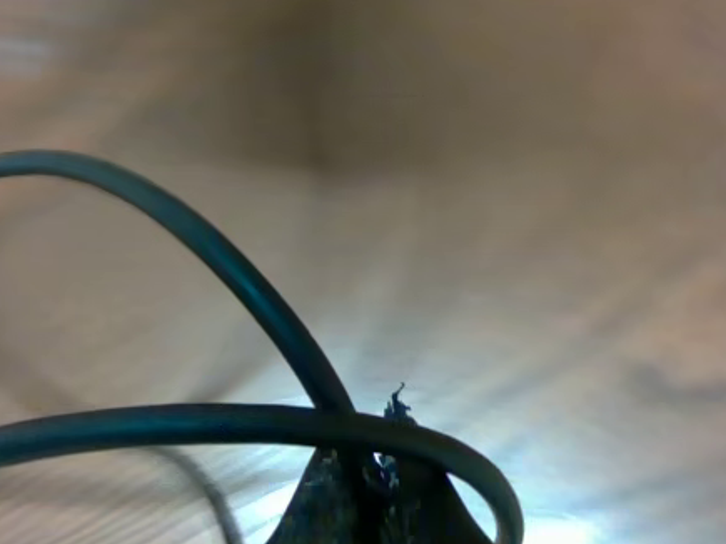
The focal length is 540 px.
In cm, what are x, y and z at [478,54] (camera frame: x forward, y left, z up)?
(19.6, -4.2, 7.9)

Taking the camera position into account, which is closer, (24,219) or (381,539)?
(381,539)

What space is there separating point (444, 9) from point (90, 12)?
0.418 feet

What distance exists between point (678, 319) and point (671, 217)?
3.9cm

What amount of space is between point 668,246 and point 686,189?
0.072 feet

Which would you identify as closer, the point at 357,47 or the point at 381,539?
the point at 381,539

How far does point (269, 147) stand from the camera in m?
0.198

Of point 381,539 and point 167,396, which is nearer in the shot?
point 381,539

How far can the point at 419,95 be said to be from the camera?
7.76 inches

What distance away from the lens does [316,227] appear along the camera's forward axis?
0.202 metres

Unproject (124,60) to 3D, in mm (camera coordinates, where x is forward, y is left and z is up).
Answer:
(194, 87, 77)

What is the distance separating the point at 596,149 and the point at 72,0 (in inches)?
7.79

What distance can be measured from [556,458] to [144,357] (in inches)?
6.49

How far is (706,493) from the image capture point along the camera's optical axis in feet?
0.705

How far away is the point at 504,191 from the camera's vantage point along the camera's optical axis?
201 mm

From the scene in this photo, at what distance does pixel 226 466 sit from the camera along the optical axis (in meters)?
0.211

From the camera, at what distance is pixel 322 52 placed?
0.195 metres

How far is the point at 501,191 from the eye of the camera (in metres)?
0.201

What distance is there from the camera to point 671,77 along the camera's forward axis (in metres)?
0.198

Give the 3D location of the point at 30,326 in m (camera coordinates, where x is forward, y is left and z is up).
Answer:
(0.204, 0.127, -0.021)

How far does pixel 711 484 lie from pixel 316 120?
210 mm
